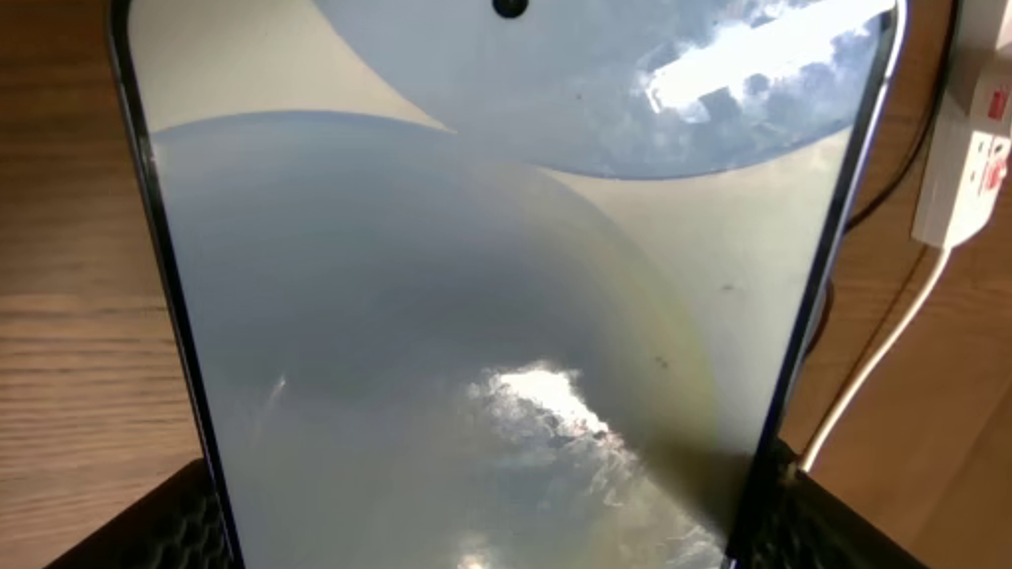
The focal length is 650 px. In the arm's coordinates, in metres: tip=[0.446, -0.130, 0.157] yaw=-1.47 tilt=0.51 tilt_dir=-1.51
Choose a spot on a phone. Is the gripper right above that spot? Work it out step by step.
Phone: pixel (500, 143)
Spot straight below the gripper: (451, 495)
Offset right in the picture ≈ 0.003 m
Offset up in the picture ≈ 0.055 m
Picture right, in the arm's axes = (cos(yaw), sin(yaw)) = (cos(-1.47), sin(-1.47)) = (0.101, -0.995)
Picture up, in the arm's axes = (-sin(yaw), cos(yaw)) = (0.995, 0.101)
Move = offset right × picture right + offset up × picture up = 0.003 × (0.101, -0.995) + 0.055 × (0.995, 0.101) = (0.055, 0.003) m
Target = tip + move = (0.446, -0.130) + (0.055, 0.003) = (0.501, -0.127) m
Length of the move = √(0.055² + 0.003²) = 0.055 m
Lined up (within 0.02 m)? 0.055 ≥ 0.02, so no
